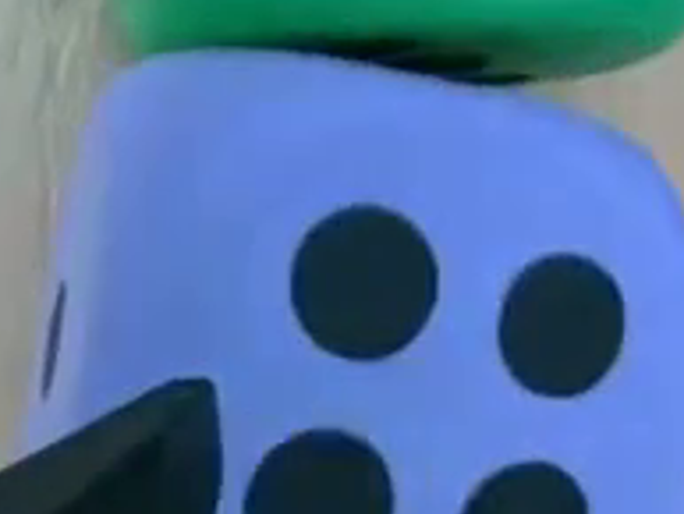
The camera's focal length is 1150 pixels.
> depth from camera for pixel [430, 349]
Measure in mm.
Pixel [430, 349] sits about 122 millimetres away.
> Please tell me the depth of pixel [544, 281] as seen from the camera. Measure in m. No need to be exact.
I'd say 0.13 metres.
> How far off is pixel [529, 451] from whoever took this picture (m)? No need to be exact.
Estimated at 0.13 metres.
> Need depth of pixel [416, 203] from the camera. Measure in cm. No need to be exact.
Its depth is about 12 centimetres.
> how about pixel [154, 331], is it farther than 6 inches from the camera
no
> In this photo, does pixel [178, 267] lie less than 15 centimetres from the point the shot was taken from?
yes
